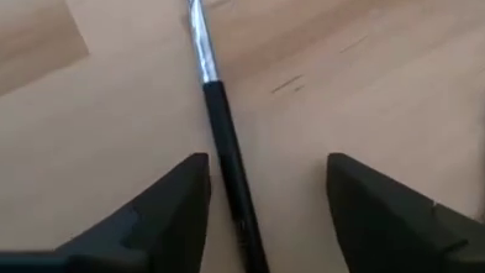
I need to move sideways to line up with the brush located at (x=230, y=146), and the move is 1.1 cm to the left.
